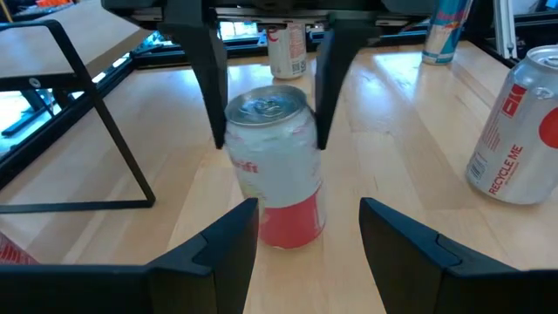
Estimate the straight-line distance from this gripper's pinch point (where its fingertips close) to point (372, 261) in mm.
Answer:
30

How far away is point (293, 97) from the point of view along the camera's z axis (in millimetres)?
187

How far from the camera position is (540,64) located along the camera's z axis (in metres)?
0.194

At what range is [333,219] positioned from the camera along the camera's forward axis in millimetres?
259

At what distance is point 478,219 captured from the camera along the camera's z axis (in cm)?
24.5

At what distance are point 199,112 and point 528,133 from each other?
1.284ft

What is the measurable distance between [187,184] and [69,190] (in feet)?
0.465

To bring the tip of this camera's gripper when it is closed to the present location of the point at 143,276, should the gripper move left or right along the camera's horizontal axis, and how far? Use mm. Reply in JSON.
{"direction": "left", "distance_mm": 27}

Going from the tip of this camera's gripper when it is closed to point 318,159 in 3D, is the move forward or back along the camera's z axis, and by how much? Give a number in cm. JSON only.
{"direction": "forward", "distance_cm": 8.5}

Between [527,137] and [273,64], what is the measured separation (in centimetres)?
37.4

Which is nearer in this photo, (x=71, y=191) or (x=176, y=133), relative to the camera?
(x=71, y=191)

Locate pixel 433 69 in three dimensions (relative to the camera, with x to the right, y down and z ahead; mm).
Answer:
(261, -156, 481)

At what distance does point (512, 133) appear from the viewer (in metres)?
0.216

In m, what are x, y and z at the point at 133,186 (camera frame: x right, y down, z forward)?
(-0.168, 0.030, 0.320)

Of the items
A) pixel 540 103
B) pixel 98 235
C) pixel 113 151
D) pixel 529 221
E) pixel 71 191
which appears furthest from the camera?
pixel 113 151

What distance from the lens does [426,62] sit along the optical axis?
498mm

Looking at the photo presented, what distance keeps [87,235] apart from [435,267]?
0.308 meters

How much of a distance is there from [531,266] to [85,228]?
15.22 inches

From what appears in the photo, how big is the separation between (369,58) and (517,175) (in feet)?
1.231

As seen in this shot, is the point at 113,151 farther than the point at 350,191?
Yes

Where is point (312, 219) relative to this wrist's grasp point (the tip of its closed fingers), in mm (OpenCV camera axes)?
(14, 27, 109)

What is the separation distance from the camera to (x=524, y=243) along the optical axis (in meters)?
0.223

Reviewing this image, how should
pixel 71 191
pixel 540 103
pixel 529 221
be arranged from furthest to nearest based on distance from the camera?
pixel 71 191
pixel 529 221
pixel 540 103

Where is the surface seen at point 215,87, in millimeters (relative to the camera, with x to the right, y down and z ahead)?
(-40, -44, 173)

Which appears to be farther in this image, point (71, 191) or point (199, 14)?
point (71, 191)

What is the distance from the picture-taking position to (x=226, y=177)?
316mm

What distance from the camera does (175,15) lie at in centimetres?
14.6
